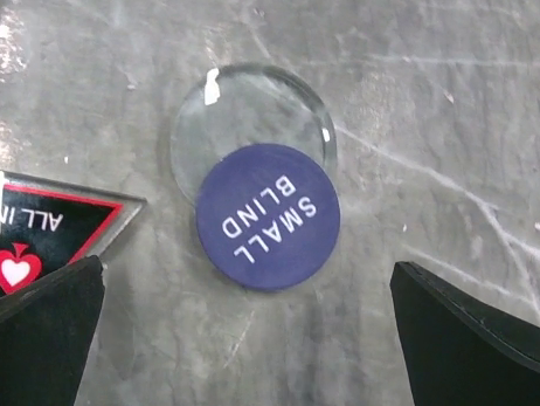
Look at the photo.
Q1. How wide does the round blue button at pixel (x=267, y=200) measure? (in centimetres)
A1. 4.7 cm

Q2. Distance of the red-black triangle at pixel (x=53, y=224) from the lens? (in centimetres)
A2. 15.9 cm

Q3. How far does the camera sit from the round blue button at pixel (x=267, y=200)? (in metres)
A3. 0.165 m

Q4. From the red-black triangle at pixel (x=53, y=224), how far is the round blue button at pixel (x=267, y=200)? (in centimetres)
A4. 6.8 cm

